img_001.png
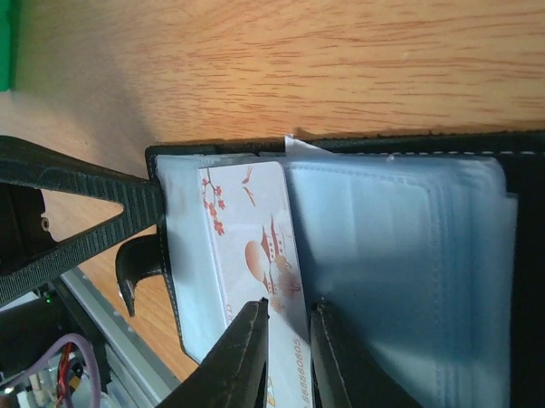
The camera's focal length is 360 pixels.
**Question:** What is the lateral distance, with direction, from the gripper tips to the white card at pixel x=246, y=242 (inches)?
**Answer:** left 0.5 in

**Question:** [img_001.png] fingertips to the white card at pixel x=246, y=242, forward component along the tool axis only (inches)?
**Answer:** 0.7 in

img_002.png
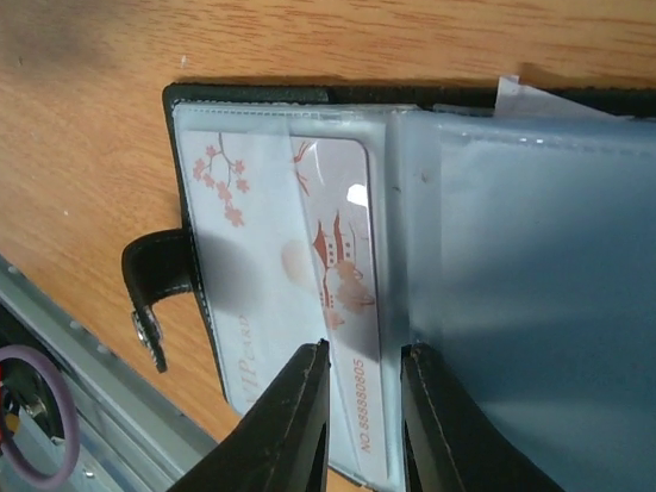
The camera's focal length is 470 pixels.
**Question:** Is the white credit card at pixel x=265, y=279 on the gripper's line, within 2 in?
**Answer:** yep

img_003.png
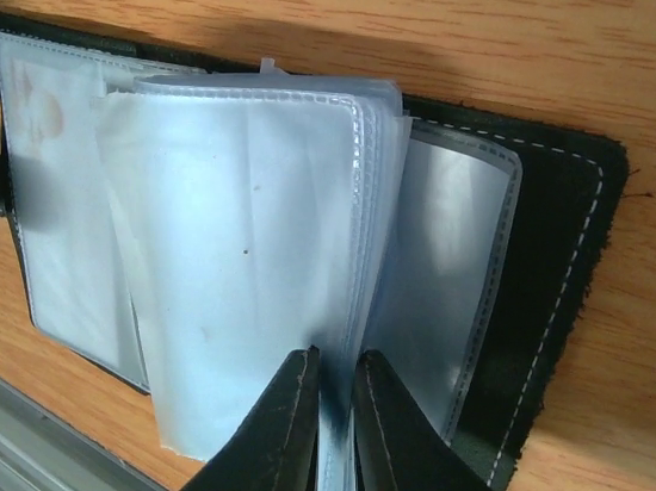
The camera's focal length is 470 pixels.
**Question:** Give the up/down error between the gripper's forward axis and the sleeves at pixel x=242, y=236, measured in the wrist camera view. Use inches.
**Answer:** up 1.1 in

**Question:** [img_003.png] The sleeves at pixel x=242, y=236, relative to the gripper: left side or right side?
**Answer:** left

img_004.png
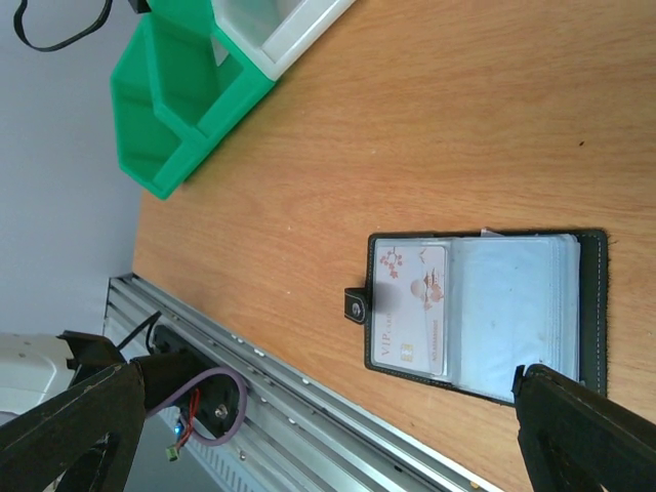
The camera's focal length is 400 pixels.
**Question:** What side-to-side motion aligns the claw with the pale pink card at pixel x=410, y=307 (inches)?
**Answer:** right 2.3 in

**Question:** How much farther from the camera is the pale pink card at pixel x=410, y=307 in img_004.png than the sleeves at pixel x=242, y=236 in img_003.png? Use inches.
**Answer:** 7.5 in

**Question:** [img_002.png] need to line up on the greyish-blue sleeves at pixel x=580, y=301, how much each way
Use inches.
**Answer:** right 1.2 in / up 1.2 in

